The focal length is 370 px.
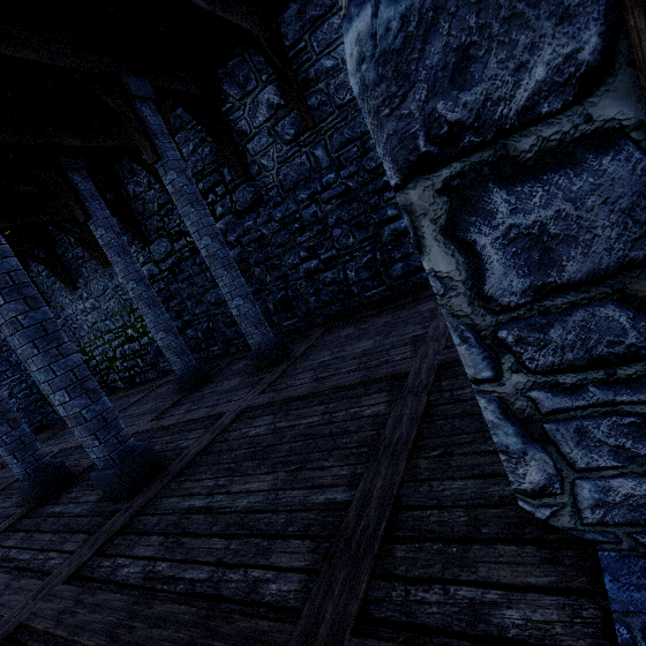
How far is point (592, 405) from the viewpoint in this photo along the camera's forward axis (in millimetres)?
1252

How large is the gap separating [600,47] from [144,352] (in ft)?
46.2

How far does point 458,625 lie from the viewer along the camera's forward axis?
5.06ft

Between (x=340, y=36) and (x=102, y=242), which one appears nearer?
(x=340, y=36)

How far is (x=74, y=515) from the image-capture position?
15.4 ft

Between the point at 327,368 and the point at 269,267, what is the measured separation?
4.19m

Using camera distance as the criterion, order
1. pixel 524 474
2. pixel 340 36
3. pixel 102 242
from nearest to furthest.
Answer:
pixel 524 474 < pixel 340 36 < pixel 102 242

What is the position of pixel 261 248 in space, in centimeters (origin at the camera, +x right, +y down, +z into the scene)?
(-145, -177, 887)

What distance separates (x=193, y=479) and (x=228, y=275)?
12.6 feet

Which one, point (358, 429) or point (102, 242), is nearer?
point (358, 429)

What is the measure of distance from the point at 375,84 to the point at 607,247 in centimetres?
87

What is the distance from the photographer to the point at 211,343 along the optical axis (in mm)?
10852

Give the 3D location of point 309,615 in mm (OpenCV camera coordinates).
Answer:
(-65, 1496, 1875)

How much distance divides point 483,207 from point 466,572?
168cm

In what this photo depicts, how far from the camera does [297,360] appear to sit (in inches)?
266

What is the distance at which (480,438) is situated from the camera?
2.56 meters

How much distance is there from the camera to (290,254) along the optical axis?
28.0 ft

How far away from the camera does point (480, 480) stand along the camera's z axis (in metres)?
2.22

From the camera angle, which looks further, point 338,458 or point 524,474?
point 338,458

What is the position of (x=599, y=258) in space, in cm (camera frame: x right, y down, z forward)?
(84, -19, 109)

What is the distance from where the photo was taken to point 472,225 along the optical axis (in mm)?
1201

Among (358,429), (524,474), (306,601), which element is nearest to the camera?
(524,474)

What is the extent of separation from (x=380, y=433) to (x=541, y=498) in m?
1.80
